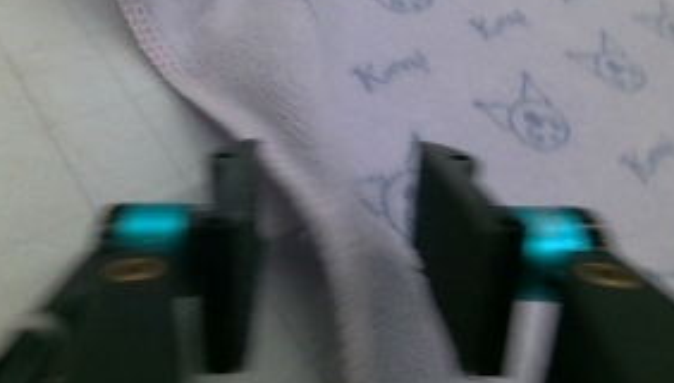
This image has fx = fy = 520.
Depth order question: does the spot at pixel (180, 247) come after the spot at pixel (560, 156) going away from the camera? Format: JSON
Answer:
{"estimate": false}
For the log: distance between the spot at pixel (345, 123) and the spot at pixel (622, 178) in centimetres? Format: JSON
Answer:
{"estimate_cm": 8.5}
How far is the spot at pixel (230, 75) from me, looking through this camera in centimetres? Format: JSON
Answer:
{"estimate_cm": 11.3}
